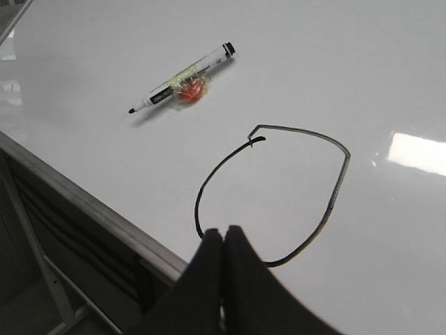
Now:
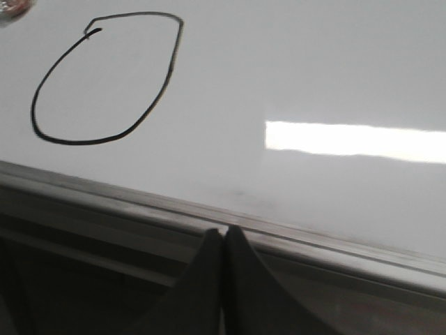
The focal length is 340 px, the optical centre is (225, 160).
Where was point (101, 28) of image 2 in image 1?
[264, 138]
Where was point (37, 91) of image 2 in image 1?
[202, 189]
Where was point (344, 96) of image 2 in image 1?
out of view
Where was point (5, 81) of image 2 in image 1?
[176, 169]
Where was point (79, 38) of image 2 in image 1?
[243, 143]
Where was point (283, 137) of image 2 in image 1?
out of view
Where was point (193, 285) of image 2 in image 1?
on the gripper
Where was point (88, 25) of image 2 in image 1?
[253, 131]
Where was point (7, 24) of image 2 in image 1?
[180, 108]
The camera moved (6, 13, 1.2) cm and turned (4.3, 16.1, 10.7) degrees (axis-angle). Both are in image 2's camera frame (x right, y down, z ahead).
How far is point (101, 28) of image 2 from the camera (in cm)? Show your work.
Match in image 1: (264, 138)
Lens distortion: small
With the camera's turn undone = (264, 138) rotated by (-4.3, -16.1, -10.7) degrees = (166, 166)
Parallax in y = 166 - 28 = 138 px
Pixels from centre = 166 - 160 = 6 px
Depth = (focal length * move down - pixels from centre * move ahead) / parallax = (340 * 13 - 6 * 1.2) / 138 = (4420 - 7.2) / 138 = 4412.8 / 138 = 32.0 cm
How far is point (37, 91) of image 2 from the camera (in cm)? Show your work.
Match in image 1: (202, 189)
Lens distortion: small
With the camera's turn undone = (202, 189) rotated by (-4.3, -16.1, -10.7) degrees = (110, 231)
Parallax in y = 231 - 91 = 140 px
Pixels from centre = 231 - 160 = 71 px
Depth = (focal length * move down - pixels from centre * move ahead) / parallax = (340 * 13 - 71 * 1.2) / 140 = (4420 - 85.2) / 140 = 4334.8 / 140 = 31.0 cm
